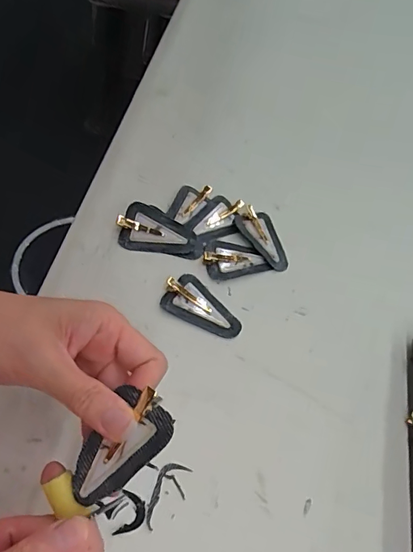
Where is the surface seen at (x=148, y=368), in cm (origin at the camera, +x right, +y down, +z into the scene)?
(-3.3, 5.3, 24.4)

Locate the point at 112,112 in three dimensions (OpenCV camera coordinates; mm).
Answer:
(-364, -623, 1735)

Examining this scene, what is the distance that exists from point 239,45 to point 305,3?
0.549 ft

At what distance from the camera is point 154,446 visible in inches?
8.50

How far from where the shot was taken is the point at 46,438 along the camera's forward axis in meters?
0.285

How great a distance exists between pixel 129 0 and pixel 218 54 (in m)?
0.394

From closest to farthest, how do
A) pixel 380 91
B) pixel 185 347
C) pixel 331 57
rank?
pixel 185 347 < pixel 331 57 < pixel 380 91

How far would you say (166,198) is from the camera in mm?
433

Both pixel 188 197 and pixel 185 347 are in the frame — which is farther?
pixel 188 197

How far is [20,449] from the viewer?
0.909 ft

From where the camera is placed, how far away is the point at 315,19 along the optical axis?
2.996 ft

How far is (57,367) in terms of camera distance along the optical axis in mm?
219

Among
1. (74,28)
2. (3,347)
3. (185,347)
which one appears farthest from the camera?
(74,28)

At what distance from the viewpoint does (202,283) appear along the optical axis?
0.382 metres

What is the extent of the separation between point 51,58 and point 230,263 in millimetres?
1735

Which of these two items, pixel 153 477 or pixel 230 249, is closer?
pixel 153 477

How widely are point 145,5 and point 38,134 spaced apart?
2.573ft

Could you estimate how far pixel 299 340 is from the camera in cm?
36.6

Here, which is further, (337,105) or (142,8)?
(142,8)

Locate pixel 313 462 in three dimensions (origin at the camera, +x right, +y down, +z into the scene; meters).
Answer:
(0.076, 0.134, 0.312)

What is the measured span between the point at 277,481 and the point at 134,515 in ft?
0.329

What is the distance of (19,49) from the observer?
176.7 centimetres

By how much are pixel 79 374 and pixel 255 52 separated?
0.950 m
